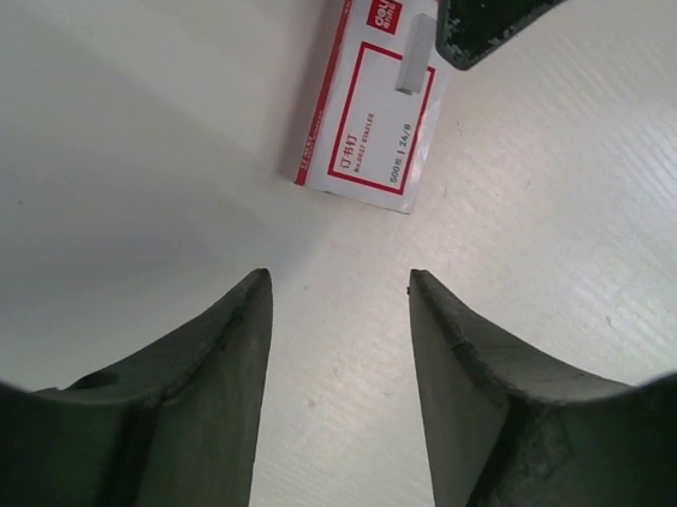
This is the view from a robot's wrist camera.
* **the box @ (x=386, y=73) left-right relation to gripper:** Right
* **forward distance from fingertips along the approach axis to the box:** 6.1 centimetres
